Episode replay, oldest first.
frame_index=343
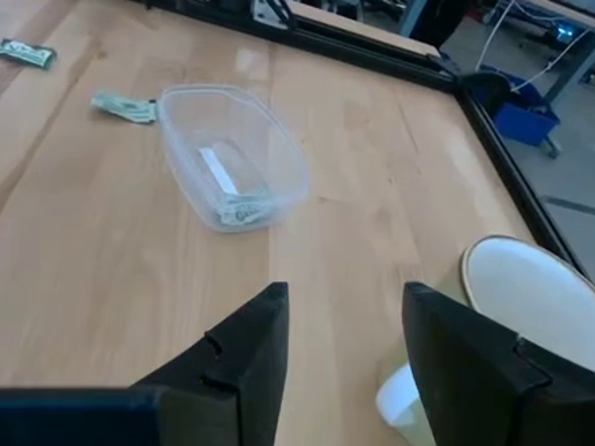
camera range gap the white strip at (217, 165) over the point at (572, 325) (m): 0.18
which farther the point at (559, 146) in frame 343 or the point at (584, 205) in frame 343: point at (559, 146) in frame 343
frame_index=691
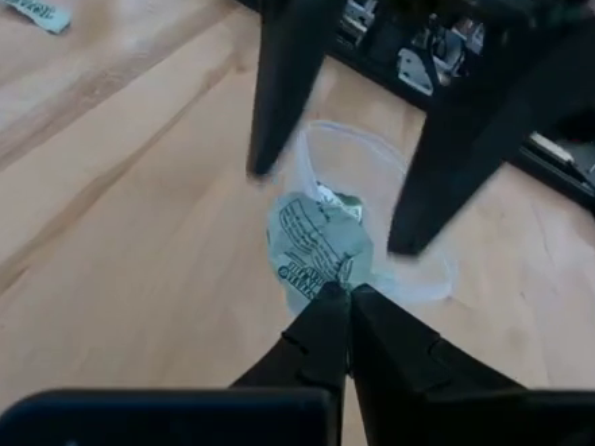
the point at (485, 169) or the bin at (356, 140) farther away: bin at (356, 140)
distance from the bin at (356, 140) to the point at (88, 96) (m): 0.19
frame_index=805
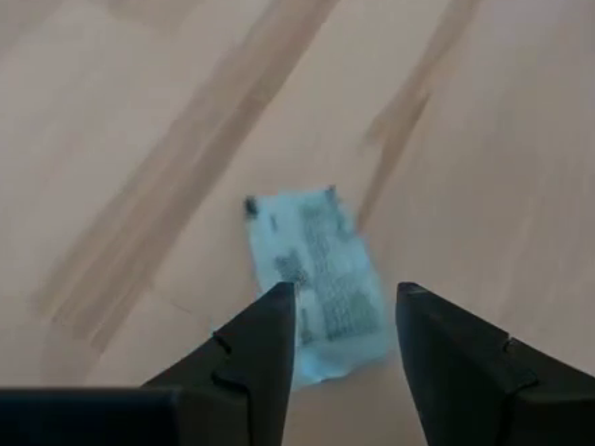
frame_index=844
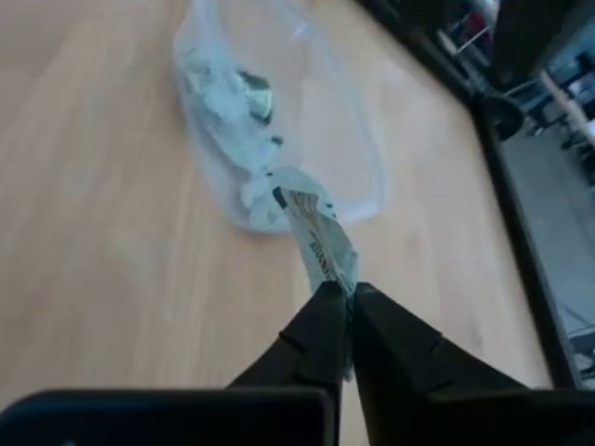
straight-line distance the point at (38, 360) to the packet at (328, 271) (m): 0.10
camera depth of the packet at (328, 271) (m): 0.11
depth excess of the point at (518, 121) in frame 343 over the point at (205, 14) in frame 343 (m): 2.07
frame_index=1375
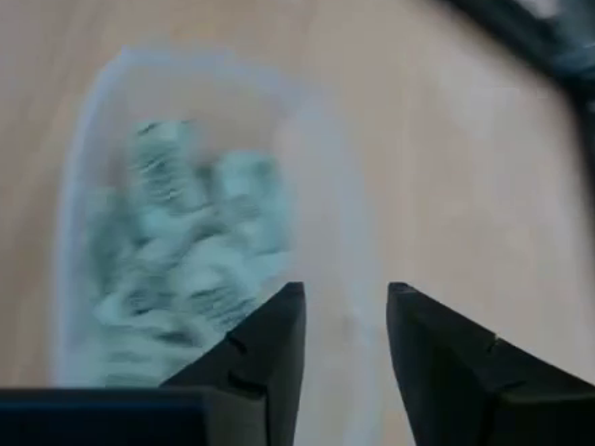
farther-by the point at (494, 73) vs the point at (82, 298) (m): 0.23
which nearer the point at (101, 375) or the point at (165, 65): point at (101, 375)
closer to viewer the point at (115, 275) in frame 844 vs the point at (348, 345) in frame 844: point at (348, 345) in frame 844
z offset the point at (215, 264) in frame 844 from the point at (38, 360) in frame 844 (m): 0.06
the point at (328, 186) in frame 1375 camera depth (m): 0.23
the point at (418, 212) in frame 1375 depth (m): 0.26
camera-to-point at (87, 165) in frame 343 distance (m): 0.34
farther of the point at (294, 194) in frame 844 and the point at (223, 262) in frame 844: point at (223, 262) in frame 844
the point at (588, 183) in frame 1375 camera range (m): 0.39
